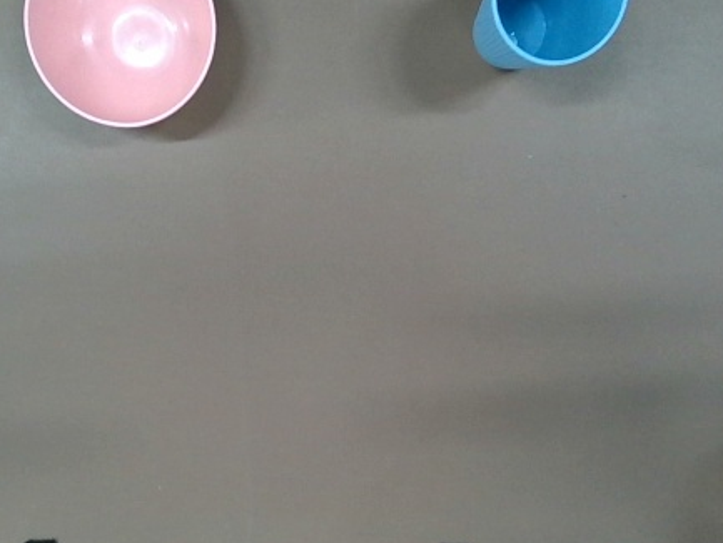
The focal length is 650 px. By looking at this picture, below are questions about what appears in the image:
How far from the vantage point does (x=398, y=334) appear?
0.551m

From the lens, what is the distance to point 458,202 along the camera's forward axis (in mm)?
539

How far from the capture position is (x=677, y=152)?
1.792ft

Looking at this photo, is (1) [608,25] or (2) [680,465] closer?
(1) [608,25]

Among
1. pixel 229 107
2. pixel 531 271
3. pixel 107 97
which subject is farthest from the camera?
pixel 531 271

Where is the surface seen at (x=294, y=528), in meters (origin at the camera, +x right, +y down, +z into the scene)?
(-0.061, 0.235, 0.571)

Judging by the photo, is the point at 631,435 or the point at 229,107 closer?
the point at 229,107

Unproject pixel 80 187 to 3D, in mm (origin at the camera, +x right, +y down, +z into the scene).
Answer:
(-230, -69, 516)

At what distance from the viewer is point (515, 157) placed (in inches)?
21.16

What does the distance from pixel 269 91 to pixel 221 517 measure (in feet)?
1.222

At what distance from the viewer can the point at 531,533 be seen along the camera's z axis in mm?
587

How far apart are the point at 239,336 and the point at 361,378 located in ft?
0.363

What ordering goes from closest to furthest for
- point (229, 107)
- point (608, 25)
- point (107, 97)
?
point (608, 25), point (107, 97), point (229, 107)

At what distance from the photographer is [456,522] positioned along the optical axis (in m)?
0.581

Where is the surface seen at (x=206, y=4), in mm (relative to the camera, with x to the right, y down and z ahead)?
(-110, -187, 458)

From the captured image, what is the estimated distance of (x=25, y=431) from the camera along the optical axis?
541 millimetres

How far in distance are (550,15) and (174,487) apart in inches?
19.43

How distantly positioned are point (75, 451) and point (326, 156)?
0.340m

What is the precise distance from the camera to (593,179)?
1.786 ft

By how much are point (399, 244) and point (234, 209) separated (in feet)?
0.454

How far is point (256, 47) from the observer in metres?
0.511

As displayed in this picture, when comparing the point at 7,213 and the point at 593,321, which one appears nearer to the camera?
the point at 7,213

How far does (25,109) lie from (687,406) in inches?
23.95
